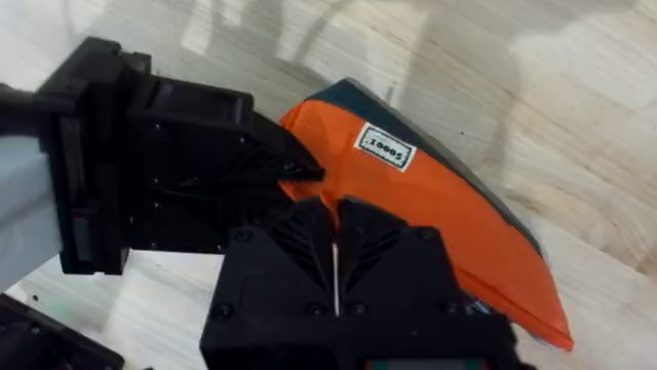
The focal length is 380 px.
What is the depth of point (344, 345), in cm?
9.8
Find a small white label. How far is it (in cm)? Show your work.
Pixel: (375, 142)
Opposite edges: (359, 133), (410, 160)
Span in pixels = √((410 - 359)² + (160 - 133)²) = 58 px
Physical span ≈ 3.7 cm
Depth = focal length · physical span / span in pixels = 380 · 3.7 / 58 = 24.2 cm
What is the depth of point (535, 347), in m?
0.329
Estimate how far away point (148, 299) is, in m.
0.391
